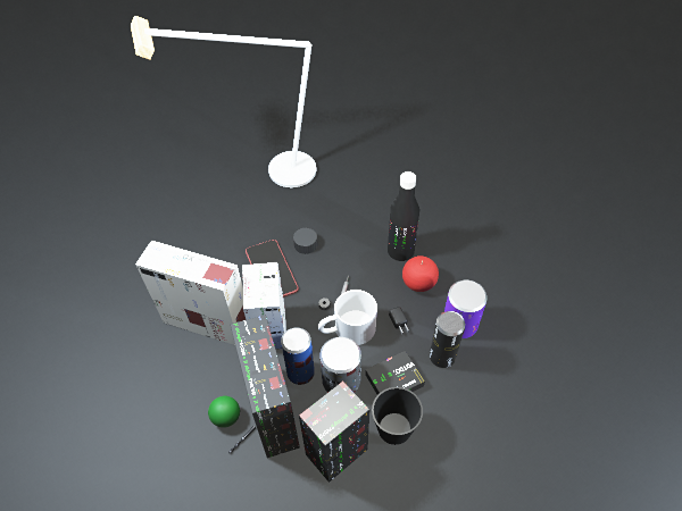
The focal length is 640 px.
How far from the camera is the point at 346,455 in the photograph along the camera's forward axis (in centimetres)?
107.2

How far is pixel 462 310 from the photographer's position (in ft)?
3.906

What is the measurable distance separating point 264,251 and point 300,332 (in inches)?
12.55

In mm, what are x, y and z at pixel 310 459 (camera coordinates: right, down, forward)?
(-53, 362, 1120)

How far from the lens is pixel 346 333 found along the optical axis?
124.1 centimetres

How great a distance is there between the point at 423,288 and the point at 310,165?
44.4 cm

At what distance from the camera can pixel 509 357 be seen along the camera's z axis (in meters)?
1.248

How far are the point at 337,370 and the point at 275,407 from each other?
0.169 m

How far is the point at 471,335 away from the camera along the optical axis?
1269mm

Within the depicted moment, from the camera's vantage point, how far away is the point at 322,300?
1.322m

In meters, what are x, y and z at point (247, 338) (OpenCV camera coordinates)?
(-0.153, 0.138, 1.051)

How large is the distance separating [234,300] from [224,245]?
277 millimetres

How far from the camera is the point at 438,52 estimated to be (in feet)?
6.014

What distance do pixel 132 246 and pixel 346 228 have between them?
47.0cm

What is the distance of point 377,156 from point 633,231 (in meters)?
0.629

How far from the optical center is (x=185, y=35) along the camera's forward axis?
1.204 metres

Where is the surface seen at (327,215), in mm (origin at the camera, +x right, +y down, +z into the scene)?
(-29, -92, 1476)

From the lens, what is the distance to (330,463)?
1.039 meters
